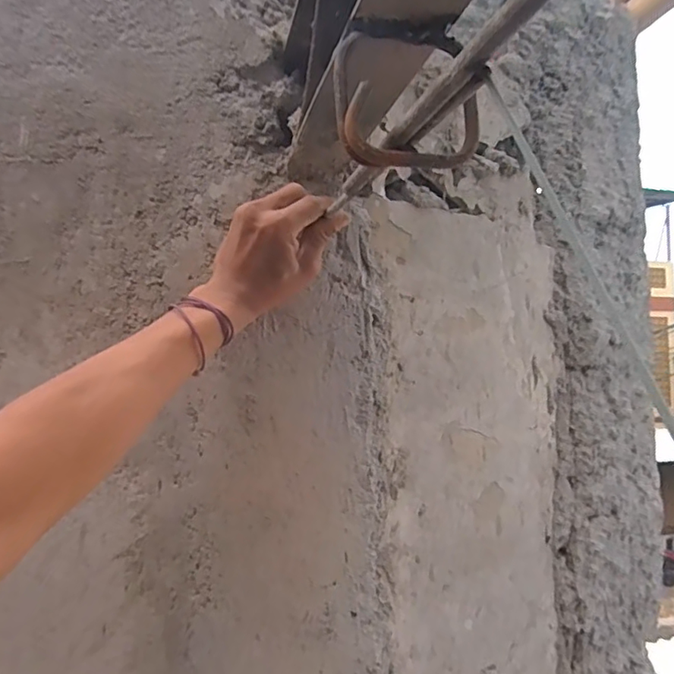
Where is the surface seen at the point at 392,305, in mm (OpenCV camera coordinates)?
(56, -32, 538)

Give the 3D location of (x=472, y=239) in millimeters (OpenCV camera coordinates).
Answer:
(155, -111, 610)

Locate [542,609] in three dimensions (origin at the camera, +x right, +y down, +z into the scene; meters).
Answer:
(0.252, 0.334, 0.656)

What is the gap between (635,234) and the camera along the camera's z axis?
2.655ft

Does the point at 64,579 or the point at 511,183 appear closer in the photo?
the point at 64,579

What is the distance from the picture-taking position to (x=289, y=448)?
0.487 m

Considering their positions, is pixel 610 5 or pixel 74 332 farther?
pixel 610 5

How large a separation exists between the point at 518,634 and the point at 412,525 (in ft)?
0.731

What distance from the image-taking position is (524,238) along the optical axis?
658 millimetres

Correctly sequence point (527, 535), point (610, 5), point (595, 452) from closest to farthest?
point (527, 535), point (595, 452), point (610, 5)

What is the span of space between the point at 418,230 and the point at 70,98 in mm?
345

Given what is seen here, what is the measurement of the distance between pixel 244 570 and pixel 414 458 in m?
0.195

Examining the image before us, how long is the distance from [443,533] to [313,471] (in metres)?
0.172

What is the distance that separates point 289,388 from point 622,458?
0.538 m

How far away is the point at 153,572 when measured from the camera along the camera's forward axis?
45.1cm

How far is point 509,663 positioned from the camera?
24.04 inches

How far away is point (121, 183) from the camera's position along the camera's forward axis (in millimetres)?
463

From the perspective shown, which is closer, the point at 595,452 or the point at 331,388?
the point at 331,388

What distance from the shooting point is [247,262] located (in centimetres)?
42.3

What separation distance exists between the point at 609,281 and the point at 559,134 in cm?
21.7

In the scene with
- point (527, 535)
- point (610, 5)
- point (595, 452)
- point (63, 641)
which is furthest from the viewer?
point (610, 5)

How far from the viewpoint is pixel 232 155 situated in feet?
1.593

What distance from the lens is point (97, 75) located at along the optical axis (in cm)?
46.5
